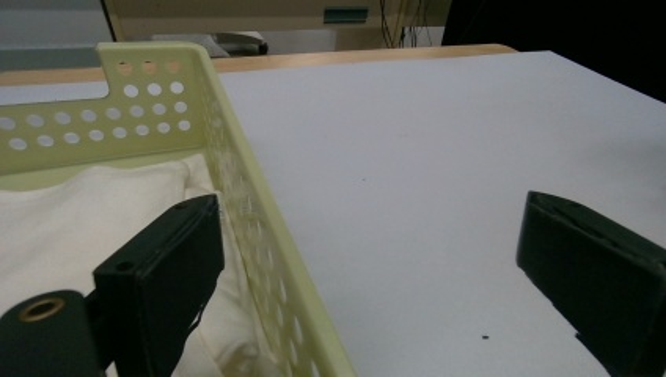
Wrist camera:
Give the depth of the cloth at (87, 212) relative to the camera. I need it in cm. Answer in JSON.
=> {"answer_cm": 18.9}
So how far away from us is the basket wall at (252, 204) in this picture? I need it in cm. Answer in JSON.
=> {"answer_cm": 14.6}
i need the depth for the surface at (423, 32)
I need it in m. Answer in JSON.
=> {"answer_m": 1.685}
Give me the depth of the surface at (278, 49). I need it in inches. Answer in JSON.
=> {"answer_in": 80.9}
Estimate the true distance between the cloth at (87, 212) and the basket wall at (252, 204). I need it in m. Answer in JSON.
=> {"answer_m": 0.112}
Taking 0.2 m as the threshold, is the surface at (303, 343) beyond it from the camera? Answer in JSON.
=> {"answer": false}
